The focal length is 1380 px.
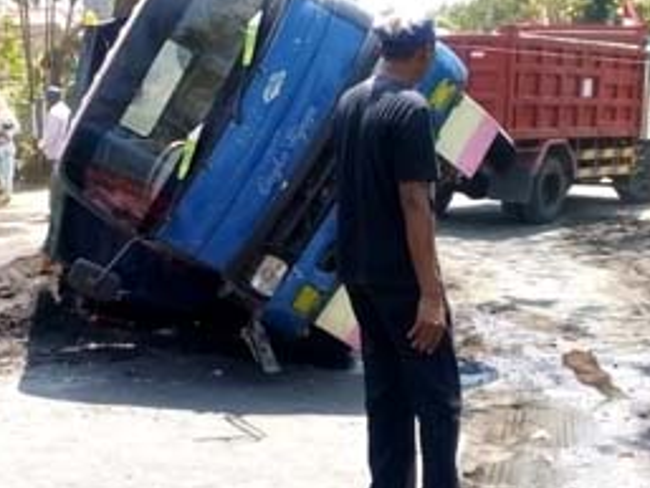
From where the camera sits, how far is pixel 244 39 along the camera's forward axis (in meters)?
7.38

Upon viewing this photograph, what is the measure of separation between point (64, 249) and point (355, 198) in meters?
3.91

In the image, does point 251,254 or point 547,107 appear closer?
point 251,254

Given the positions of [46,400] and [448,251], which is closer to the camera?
[46,400]

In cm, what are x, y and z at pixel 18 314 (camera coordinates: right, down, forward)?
(-202, 47, 904)

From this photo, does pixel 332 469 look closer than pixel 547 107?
Yes

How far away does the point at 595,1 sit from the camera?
3537cm

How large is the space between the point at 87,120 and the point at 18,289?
8.43 feet

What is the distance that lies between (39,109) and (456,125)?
18.2 metres

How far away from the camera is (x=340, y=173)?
488 centimetres

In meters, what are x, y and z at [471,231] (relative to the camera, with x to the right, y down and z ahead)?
(1.64, -0.14, 15.78)

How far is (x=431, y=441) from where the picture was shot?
185 inches

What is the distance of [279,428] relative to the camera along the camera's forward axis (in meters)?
6.55

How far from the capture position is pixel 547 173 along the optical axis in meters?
16.6

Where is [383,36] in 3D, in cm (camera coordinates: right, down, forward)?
(20, -72, 483)

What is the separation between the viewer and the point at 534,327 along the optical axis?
939 centimetres

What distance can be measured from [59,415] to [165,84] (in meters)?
1.92

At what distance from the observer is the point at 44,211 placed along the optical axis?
18.2 m

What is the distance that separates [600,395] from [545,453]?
4.29 ft

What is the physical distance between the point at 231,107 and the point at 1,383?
6.44ft

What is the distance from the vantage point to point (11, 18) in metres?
29.9

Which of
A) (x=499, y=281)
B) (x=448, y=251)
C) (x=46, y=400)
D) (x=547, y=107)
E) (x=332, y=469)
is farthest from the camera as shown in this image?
(x=547, y=107)

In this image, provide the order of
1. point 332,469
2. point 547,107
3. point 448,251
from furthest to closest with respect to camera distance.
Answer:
point 547,107
point 448,251
point 332,469
